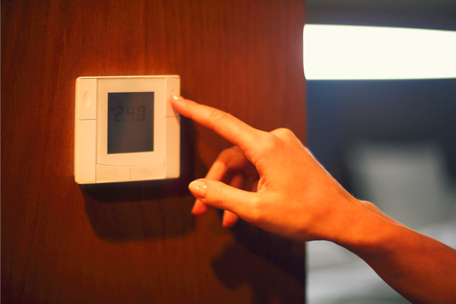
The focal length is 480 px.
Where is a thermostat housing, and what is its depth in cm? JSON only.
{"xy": [126, 129], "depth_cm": 39.4}
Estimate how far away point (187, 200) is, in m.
0.442
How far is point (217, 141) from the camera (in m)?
0.449
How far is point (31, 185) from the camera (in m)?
0.386
